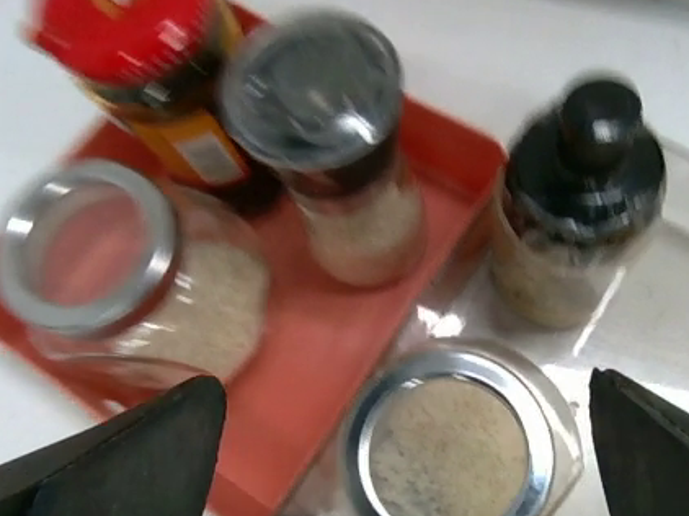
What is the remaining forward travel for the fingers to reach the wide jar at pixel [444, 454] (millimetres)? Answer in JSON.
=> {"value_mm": 17}
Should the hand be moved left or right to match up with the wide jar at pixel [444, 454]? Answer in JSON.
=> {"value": "right"}
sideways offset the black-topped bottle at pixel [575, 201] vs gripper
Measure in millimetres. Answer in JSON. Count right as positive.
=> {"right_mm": 56}
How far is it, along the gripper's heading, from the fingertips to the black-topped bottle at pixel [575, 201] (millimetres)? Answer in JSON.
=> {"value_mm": 86}
